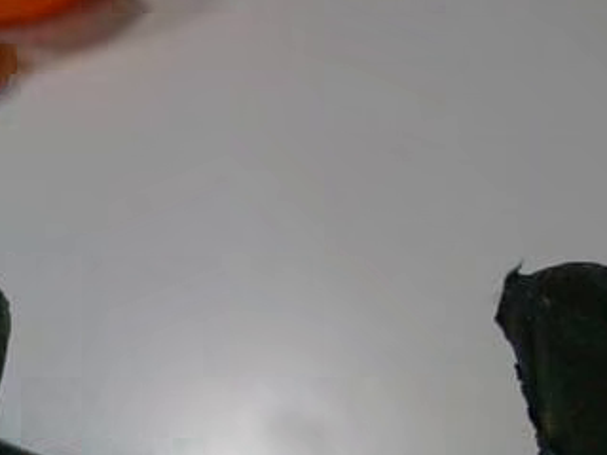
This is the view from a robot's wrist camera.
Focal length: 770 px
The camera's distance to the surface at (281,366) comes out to 0.242 m.
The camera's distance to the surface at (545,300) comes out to 0.096 m.
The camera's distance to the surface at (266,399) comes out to 0.231 m.
